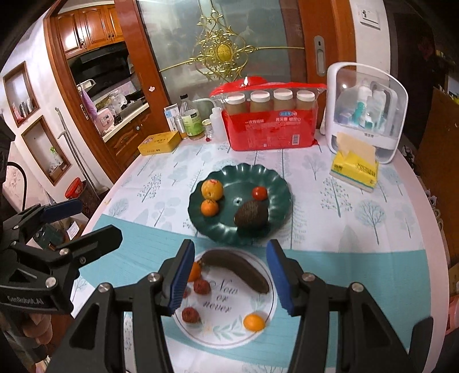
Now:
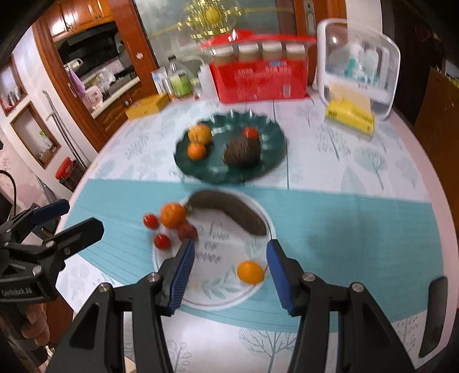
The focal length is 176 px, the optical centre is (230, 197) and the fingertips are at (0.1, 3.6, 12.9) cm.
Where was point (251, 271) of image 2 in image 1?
[255, 322]
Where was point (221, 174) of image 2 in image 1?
[232, 234]
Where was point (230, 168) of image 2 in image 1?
[240, 230]
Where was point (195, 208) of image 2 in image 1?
[208, 265]
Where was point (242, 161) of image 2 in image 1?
[251, 226]
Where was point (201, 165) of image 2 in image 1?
[213, 223]
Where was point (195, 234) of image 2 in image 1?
[208, 288]
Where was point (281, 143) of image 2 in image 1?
[287, 203]
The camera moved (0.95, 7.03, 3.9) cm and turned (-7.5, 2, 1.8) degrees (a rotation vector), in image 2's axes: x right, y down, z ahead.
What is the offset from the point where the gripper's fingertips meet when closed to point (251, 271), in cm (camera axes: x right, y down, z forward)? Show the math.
Match in image 1: (255, 322)
Lens distortion: too large to triangulate
Estimated depth ≈ 20.7 cm
Right of the camera ≈ 2.7 cm
Down from the camera ≈ 9.4 cm
Offset = (right, down, depth) - fingertips = (2.7, 9.4, 20.7) - (0.1, 3.6, 12.9) = (2.6, 5.8, 7.8) cm
Is that point where the fingertips would close? no
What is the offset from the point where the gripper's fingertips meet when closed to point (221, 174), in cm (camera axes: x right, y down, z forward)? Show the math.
Match in image 1: (232, 234)
Lens distortion: small
With the camera's turn undone = (232, 234) rotated by (7.5, -2, -1.8) degrees = (227, 210)
Shift in y = 210 - 174 = 36 px
Pixels from centre = 210 - 197 = 13 px
Depth = (focal length × move down - pixels from centre × move ahead) / shift = (176 × 7.03 - 13 × 3.9) / 36 = (1237.28 - 50.7) / 36 = 1186.58 / 36 = 33.0 cm
Right of the camera = (x - centre x) × depth / focal length = (221 - 230) × 33.0 / 176 = -1.7 cm
Down from the camera = (y - centre y) × depth / focal length = (174 - 197) × 33.0 / 176 = -4.3 cm
Offset = (right, down, depth) - fingertips = (-1.7, -4.3, 33.0) - (0.1, 3.6, 12.9) = (-1.8, -7.9, 20.1) cm
Is that point where the fingertips would close? no
